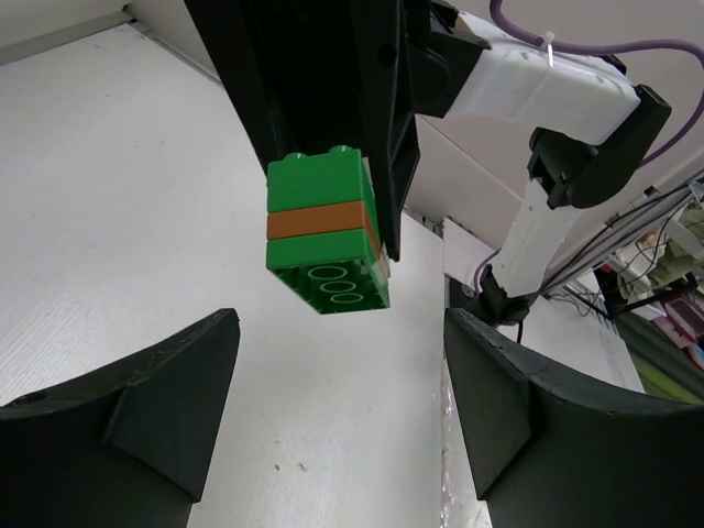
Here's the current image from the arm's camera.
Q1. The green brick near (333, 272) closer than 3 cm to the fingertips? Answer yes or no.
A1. Yes.

